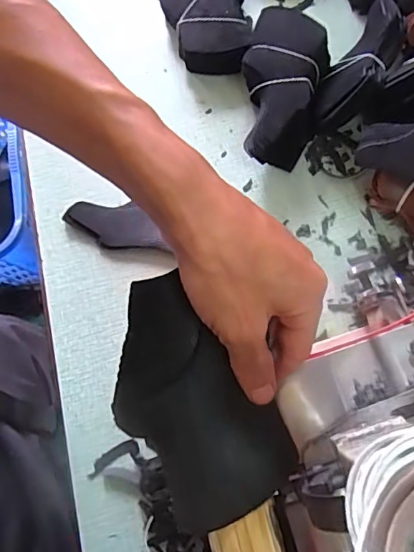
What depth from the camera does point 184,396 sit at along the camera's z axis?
0.28m

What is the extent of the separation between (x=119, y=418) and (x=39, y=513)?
0.21 metres

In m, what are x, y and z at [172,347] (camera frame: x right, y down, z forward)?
(-0.018, 0.038, 0.280)

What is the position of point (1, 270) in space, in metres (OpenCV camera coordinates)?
(-0.458, -0.019, 1.156)

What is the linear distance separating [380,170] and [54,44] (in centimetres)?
30.6

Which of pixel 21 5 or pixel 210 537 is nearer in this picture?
pixel 21 5

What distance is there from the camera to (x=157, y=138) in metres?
0.23

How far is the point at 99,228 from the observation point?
49.3cm

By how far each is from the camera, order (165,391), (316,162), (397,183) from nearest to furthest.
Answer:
(165,391)
(397,183)
(316,162)

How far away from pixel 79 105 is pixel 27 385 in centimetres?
30.5

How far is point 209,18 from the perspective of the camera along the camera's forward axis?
20.05 inches

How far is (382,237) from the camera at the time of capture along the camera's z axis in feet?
1.52

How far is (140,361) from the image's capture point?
0.28m

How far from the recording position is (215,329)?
251mm

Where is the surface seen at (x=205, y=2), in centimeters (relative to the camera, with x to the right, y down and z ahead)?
(0.0, -29.7, 51.7)

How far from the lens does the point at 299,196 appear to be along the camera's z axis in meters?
0.49

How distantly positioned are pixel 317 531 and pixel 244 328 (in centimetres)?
12.6

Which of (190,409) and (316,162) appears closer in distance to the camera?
(190,409)

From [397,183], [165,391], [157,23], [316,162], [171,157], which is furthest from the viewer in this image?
[157,23]

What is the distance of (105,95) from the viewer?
0.769ft

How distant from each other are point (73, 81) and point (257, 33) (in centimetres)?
30.5

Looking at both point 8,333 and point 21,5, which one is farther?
point 8,333

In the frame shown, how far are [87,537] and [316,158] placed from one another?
0.40 m
